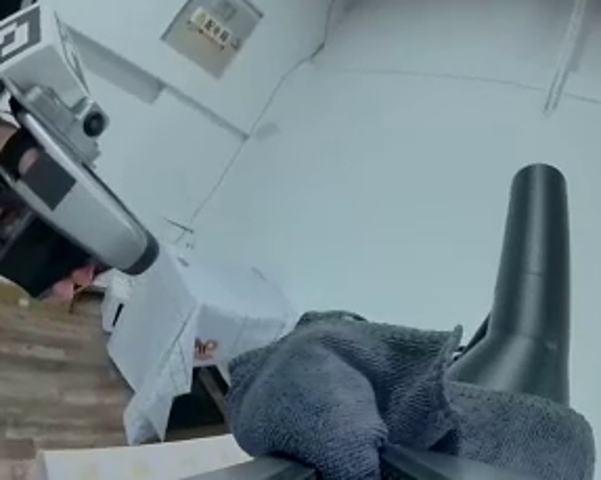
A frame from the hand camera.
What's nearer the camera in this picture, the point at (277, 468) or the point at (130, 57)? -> The point at (277, 468).
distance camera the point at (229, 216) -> About 7.7 ft.
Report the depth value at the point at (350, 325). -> About 0.4 ft.
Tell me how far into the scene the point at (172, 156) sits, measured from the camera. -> About 7.2 ft.
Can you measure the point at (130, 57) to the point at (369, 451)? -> About 7.7 ft.
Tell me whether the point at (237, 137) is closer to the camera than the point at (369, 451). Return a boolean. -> False
